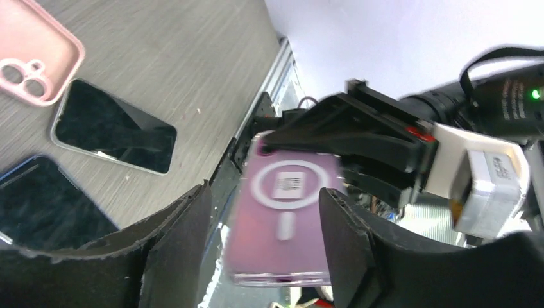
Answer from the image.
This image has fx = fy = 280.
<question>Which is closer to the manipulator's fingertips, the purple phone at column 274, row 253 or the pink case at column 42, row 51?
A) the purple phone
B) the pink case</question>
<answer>A)</answer>
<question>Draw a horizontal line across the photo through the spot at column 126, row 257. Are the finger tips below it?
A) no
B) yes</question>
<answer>A)</answer>
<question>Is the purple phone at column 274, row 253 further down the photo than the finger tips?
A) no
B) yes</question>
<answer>B)</answer>
